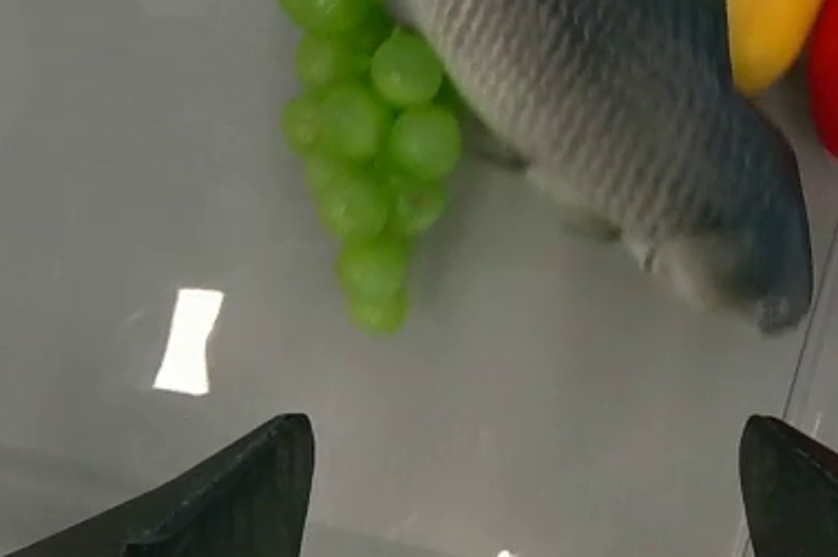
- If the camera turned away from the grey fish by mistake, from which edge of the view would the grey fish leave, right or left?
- right
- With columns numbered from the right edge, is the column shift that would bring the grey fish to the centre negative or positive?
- positive
